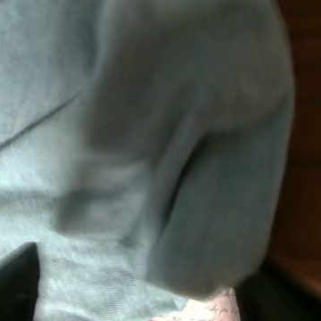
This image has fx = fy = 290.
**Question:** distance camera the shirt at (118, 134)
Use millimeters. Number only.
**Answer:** 95

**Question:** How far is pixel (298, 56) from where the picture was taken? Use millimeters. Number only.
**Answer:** 83

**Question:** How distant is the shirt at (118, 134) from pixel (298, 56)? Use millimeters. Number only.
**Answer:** 57

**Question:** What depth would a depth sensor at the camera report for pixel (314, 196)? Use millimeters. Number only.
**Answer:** 91

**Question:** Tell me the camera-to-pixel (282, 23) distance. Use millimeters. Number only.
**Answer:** 81

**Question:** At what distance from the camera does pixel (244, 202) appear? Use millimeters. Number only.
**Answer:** 91

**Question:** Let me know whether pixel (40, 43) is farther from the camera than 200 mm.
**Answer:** no

